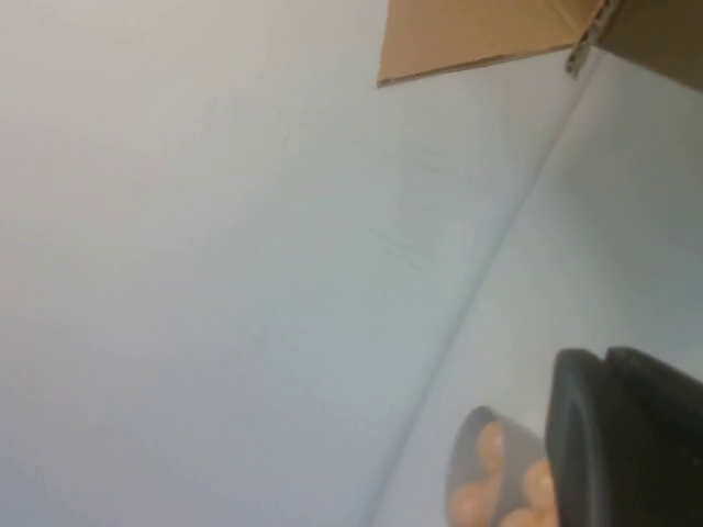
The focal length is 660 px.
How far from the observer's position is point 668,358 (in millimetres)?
422

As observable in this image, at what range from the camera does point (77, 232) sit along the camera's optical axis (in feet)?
2.421

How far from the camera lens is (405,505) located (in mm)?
816

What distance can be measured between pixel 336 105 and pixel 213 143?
0.467 feet

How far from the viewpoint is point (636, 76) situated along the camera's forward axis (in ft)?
1.977

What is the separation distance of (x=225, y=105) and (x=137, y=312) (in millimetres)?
262

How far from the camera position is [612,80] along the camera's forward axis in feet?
2.128

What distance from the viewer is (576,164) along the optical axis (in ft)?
2.158

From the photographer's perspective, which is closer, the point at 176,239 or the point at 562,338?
the point at 562,338

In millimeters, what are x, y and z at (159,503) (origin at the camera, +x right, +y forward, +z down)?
(-239, 873, 304)

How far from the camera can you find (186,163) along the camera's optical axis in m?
0.737

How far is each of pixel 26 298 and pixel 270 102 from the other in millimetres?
351

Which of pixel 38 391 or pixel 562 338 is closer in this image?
pixel 562 338

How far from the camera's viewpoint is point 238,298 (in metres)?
0.811

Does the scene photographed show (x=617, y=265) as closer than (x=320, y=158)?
Yes

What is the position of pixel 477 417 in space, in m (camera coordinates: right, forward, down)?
(0.118, 0.582, 0.129)

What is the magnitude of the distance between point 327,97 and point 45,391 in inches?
18.71

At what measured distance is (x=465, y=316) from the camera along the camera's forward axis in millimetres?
818

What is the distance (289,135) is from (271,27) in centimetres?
11.4

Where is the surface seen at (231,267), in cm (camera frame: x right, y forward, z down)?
(-13.3, 79.4, -0.4)

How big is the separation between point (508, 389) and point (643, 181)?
0.227 m
